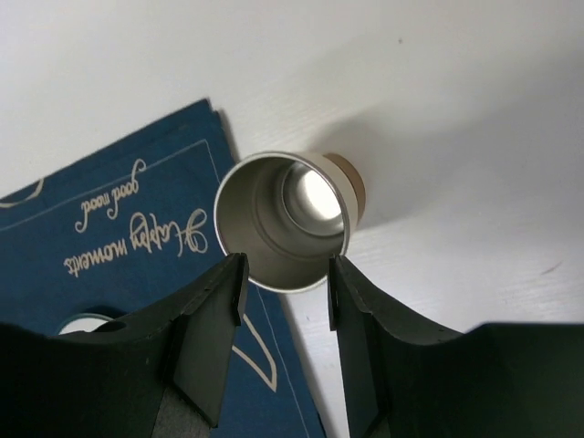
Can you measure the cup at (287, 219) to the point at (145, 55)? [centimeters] about 17.6cm
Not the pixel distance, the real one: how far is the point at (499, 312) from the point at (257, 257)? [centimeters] about 17.0cm
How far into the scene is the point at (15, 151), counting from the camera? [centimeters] about 36.5cm
